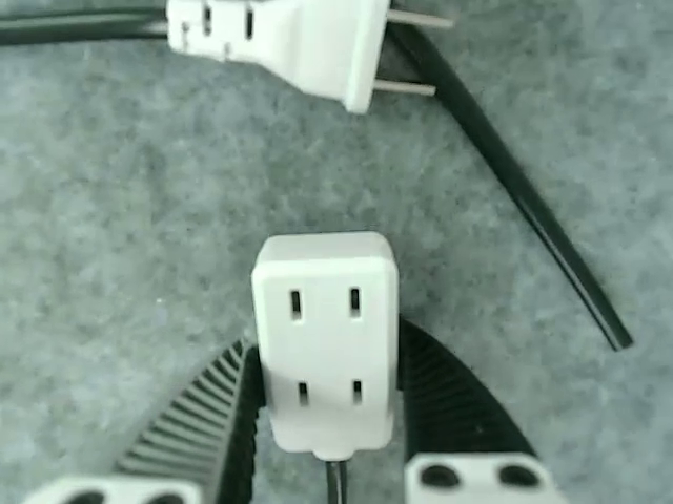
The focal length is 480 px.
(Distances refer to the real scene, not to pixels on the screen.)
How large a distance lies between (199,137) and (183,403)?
0.055 metres

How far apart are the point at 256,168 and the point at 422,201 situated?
0.129ft

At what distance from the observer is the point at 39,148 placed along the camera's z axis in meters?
0.103

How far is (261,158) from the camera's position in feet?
0.351

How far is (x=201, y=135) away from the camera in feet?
0.342

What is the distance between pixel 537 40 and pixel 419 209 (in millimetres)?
43

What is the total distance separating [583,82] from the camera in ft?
0.342

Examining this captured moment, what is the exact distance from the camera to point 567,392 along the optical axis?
0.443ft

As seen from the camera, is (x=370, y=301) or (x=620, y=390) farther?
(x=620, y=390)

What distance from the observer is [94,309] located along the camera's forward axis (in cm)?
11.8

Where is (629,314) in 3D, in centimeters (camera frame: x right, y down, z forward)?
(7.9, 1.7, 12.5)

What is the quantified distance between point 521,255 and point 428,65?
0.170 ft

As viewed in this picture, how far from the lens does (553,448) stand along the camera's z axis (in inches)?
5.63

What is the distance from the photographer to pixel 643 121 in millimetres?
108

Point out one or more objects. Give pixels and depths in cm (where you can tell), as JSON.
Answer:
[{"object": "white outlet socket", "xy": [328, 316], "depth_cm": 9.6}, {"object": "loose white two-prong plug", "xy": [306, 43]}]

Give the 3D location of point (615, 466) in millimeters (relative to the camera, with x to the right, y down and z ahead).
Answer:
(89, 67, 147)
